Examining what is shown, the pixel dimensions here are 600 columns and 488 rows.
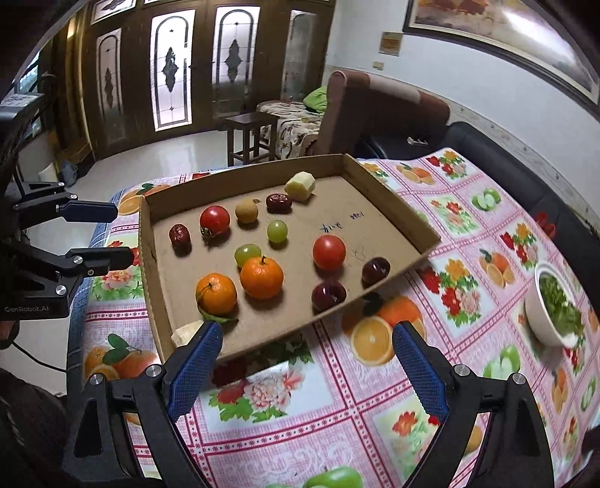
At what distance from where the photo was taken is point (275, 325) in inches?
7.30

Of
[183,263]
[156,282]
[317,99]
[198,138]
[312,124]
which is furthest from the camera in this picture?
[198,138]

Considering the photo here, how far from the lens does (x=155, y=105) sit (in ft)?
6.28

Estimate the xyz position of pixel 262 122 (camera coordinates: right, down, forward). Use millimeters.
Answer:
(-337, -1044, 1535)

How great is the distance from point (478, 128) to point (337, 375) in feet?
6.20

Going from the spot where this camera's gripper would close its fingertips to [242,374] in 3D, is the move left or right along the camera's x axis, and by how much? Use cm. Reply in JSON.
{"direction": "left", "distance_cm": 5.0}

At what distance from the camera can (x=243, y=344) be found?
0.560 feet

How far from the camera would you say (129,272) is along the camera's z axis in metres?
0.19

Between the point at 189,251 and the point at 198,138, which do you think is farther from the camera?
the point at 198,138

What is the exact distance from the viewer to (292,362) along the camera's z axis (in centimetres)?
17.0

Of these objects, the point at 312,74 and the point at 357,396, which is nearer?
the point at 357,396

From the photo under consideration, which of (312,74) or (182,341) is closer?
(182,341)

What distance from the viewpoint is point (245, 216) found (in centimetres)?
24.2

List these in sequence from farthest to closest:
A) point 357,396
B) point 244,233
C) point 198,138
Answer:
point 198,138 > point 244,233 > point 357,396

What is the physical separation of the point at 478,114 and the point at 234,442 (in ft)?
6.60

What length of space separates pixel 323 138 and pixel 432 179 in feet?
3.61

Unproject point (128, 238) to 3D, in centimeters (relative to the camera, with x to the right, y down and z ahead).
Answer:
(-21.3, -2.4, 21.6)

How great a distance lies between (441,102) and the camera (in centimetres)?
122.7

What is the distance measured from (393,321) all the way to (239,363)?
5.69 inches

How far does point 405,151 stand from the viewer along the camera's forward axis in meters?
1.22

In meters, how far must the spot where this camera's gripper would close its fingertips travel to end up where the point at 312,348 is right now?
0.06

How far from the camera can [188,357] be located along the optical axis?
7.6 centimetres

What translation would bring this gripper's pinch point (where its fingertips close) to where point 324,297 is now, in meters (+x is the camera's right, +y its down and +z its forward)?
(0.014, -0.005, 0.056)

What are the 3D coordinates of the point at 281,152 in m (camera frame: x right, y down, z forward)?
(-0.211, -0.917, 1.850)

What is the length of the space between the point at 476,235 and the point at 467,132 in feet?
4.46

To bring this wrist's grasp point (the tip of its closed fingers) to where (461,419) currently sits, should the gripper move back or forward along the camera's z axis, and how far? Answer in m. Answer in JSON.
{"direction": "back", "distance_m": 0.085}

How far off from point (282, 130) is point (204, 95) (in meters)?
1.49
